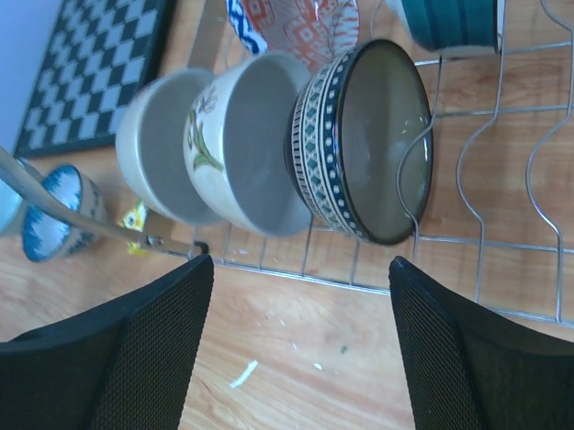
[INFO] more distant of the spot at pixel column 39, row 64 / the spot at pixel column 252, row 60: the spot at pixel column 39, row 64
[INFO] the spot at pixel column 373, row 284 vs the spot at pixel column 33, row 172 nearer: the spot at pixel column 373, row 284
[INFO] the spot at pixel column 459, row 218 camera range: 10.6 inches
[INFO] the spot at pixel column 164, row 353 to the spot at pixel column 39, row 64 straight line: 31.6 inches
